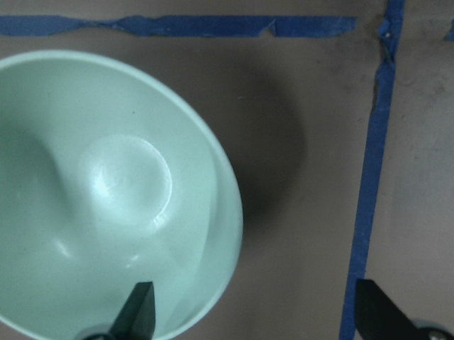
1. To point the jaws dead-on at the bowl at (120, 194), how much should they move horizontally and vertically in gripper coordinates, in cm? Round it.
7 to the left, 4 up
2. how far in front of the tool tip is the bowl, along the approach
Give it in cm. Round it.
3
